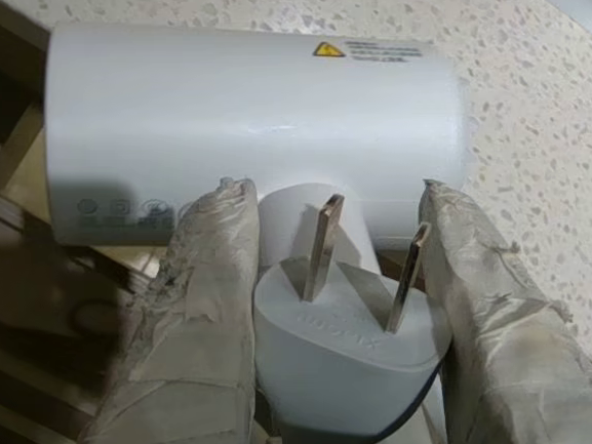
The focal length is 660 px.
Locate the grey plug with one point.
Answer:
[342,331]

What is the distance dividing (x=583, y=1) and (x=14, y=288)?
0.653 metres

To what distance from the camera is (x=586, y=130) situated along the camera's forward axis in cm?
29.3

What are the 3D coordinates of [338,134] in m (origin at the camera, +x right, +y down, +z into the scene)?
(0.012, -0.024, 0.185)

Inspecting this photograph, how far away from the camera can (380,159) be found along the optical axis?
18.5cm

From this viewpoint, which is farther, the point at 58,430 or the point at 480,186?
the point at 58,430

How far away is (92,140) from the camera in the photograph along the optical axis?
177mm

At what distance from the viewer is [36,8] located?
233mm

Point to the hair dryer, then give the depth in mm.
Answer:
(249, 128), 183 mm

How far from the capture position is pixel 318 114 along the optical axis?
18.5 cm

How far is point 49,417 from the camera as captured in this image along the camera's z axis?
708 mm

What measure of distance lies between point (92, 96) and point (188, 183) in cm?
3.4

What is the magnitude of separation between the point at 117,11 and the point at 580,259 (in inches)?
8.54

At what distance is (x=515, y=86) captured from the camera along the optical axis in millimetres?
284

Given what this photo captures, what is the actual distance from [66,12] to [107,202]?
0.093 meters

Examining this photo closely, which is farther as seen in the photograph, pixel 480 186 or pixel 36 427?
pixel 36 427

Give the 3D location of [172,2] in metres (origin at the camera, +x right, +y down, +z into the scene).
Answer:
(-0.046, -0.082, 0.245)

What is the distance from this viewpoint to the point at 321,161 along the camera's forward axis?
0.185 metres
